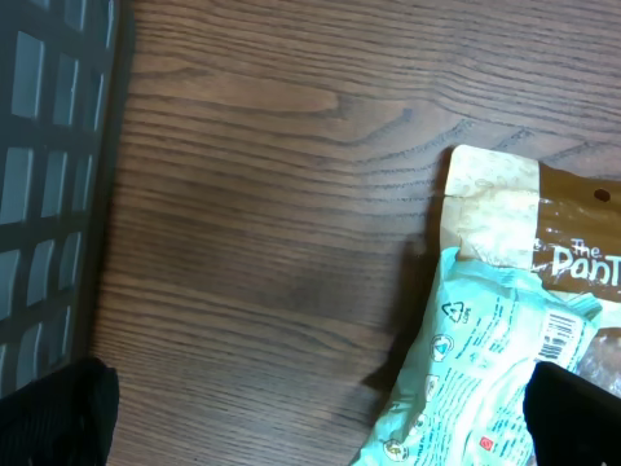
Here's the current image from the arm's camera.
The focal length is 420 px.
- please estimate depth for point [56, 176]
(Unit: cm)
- Roughly 16.6 centimetres
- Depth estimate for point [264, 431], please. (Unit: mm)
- Roughly 250 millimetres
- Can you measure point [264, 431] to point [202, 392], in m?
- Roughly 0.044 metres
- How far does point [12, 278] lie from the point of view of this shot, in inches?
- Roughly 6.0 inches
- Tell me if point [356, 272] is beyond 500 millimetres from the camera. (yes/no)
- No
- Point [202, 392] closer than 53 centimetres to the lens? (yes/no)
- Yes
